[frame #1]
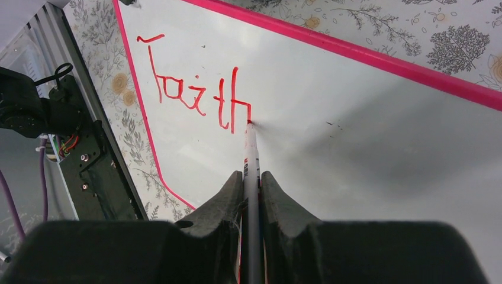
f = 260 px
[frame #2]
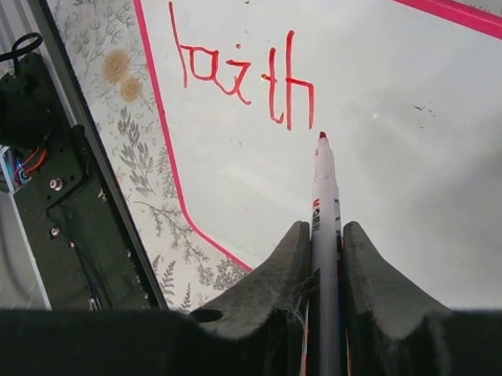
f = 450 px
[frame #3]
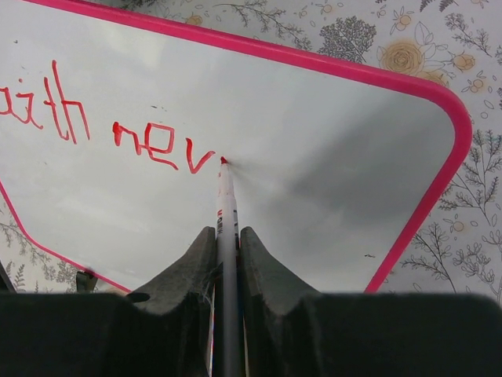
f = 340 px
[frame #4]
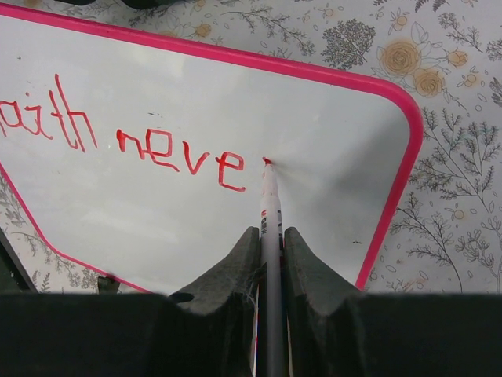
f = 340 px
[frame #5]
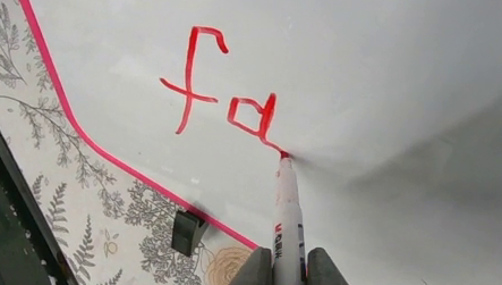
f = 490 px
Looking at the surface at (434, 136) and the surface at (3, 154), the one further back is the surface at (3, 154).
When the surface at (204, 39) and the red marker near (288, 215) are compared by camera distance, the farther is the surface at (204, 39).
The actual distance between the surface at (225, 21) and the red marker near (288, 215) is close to 6.7 centimetres.
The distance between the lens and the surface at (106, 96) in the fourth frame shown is 21.9 centimetres.
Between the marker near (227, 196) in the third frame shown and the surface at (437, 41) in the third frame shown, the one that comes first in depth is the marker near (227, 196) in the third frame shown.
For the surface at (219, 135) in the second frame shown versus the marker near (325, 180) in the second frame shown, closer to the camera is the marker near (325, 180) in the second frame shown.
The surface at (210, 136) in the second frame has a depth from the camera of 32.3 centimetres.
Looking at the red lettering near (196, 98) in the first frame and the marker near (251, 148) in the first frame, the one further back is the red lettering.
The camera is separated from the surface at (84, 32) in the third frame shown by 17.9 centimetres.
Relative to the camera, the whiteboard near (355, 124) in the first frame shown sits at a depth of 14.4 centimetres.
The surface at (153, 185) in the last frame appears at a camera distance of 29.1 centimetres.
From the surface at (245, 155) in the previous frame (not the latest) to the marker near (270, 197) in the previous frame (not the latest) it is 4.6 centimetres.
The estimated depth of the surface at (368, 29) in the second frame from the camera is 18.3 centimetres.
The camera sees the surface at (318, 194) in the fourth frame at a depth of 19.2 centimetres.
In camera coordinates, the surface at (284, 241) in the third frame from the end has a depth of 21.7 centimetres.
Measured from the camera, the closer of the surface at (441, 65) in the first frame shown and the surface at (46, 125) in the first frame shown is the surface at (441, 65) in the first frame shown.
